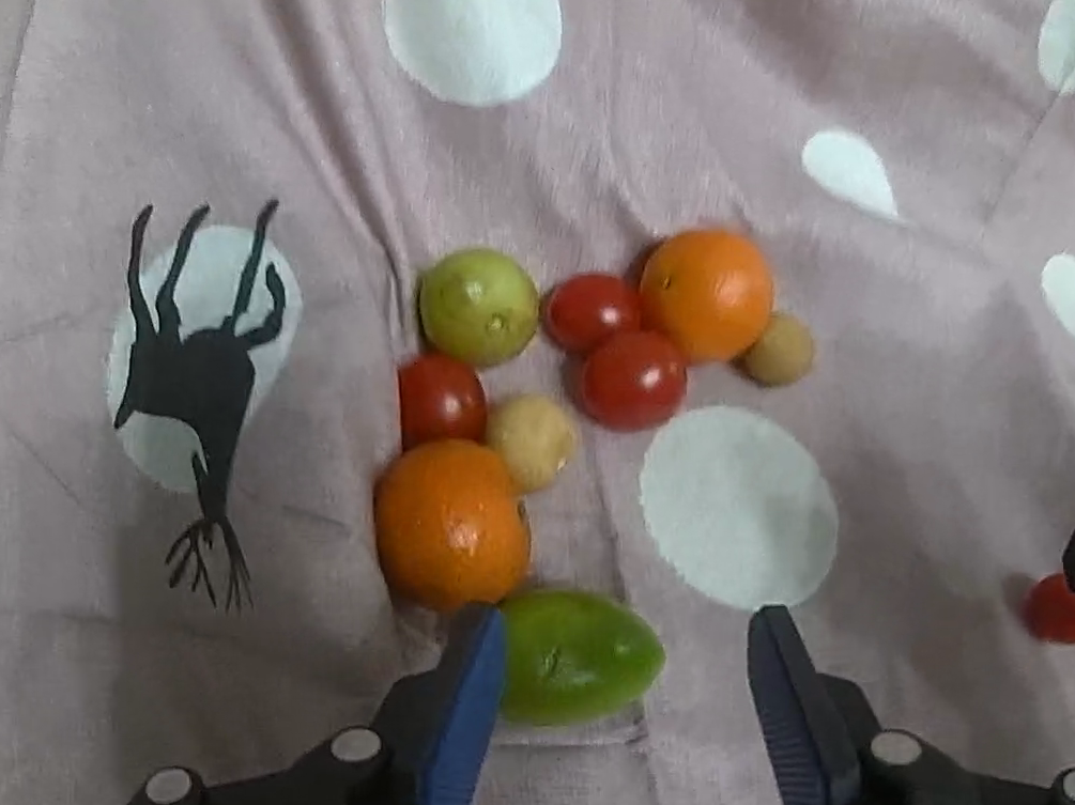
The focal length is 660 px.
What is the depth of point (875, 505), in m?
0.216
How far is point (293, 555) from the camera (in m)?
0.116
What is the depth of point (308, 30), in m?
0.145
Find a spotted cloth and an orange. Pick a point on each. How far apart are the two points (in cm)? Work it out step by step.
Spotted cloth: pixel (947, 26), depth ≈ 24.5 cm
Orange: pixel (703, 281), depth ≈ 20.1 cm
Difference in the image plane ≈ 20.5 cm
Depth difference = 24.5 - 20.1 = 4.4 cm
Total distance = √(difference in the image plane² + depth difference²) = √(20.5² + 4.4²) = 21.0 cm
